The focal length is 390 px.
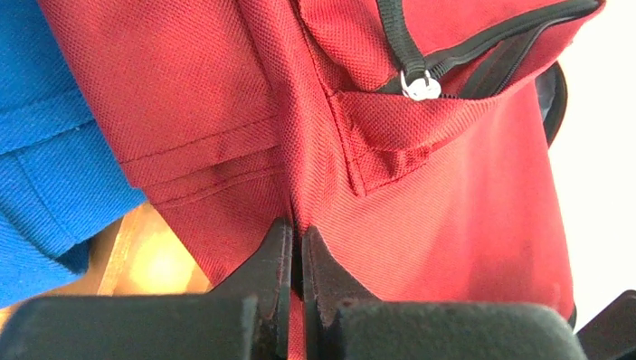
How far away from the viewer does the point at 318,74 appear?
0.14 m

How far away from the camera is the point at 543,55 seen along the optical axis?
0.19 metres

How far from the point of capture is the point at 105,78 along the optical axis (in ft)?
0.40

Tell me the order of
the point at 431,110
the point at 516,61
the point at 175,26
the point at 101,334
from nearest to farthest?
the point at 101,334
the point at 175,26
the point at 431,110
the point at 516,61

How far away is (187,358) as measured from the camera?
0.03m

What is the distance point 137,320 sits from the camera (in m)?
0.03

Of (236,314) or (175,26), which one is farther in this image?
(175,26)

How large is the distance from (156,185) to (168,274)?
0.11 meters

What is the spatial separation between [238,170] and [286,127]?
0.079 ft

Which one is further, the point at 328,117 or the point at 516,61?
the point at 516,61

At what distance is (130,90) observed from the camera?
0.407 feet

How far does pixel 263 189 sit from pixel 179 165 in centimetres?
3.1

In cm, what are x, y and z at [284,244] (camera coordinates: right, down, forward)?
(-1.0, 1.9, 11.3)

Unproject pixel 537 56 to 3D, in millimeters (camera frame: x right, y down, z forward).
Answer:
(103, -58, 186)

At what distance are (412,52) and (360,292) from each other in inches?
3.66

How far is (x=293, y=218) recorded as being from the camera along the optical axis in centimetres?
14.2

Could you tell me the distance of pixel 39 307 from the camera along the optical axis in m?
0.03

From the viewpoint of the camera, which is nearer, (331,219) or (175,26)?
(175,26)

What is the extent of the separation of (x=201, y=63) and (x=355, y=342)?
4.57 inches

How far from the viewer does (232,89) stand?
132mm

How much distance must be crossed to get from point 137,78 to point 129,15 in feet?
0.06

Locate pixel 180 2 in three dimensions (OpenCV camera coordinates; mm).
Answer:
(-43, -55, 119)

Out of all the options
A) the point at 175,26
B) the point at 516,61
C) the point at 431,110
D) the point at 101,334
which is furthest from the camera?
the point at 516,61
